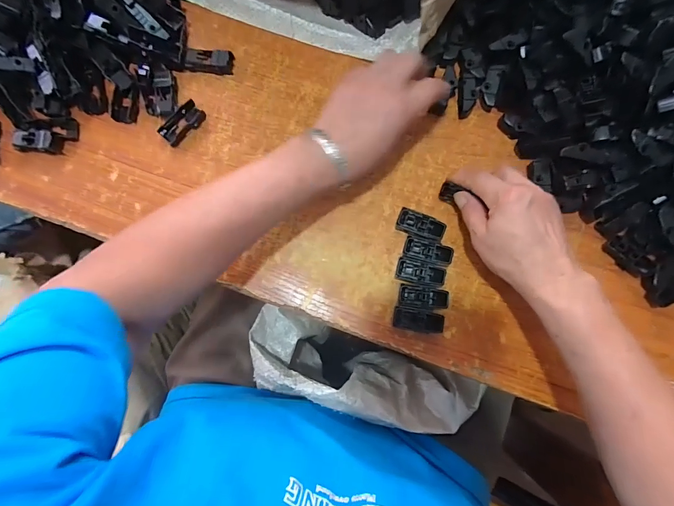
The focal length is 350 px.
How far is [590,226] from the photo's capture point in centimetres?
37.9

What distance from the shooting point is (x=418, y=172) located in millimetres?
393

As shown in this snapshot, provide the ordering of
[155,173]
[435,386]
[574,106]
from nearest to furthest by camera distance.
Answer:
[574,106]
[155,173]
[435,386]

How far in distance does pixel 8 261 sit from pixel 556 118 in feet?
2.17

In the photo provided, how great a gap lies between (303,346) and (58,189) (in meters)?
0.36

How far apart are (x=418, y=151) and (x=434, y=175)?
1.28 inches

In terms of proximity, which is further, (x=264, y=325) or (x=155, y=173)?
(x=264, y=325)

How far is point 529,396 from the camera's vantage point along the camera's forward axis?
1.188 feet

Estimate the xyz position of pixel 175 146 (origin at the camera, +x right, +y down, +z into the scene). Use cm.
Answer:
(-18.4, -12.1, 39.7)

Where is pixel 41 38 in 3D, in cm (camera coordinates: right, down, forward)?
(-31.4, -22.8, 36.8)

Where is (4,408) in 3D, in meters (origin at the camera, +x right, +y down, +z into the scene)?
(-0.156, 0.073, 0.163)

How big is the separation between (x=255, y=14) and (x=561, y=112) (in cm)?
35.6

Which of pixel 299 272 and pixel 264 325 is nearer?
pixel 299 272

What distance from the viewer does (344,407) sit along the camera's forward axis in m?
0.39

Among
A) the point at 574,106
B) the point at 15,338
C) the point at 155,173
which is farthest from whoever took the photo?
the point at 155,173

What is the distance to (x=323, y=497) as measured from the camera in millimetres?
254

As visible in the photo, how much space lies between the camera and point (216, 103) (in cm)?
40.7

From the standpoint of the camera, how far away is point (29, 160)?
39.6 centimetres

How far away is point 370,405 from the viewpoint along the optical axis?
0.40 metres

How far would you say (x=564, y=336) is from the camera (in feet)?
0.92

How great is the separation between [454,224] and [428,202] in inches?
1.47

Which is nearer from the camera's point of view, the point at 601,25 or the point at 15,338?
the point at 15,338

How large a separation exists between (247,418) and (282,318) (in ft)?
0.55
